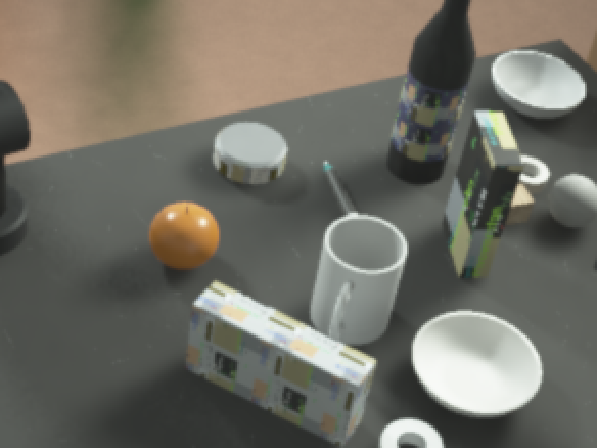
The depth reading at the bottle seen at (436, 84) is 1.42 m.
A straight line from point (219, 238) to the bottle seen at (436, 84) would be 0.31 m long.
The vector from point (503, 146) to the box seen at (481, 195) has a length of 0.06 m.
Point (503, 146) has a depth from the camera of 1.32 m.
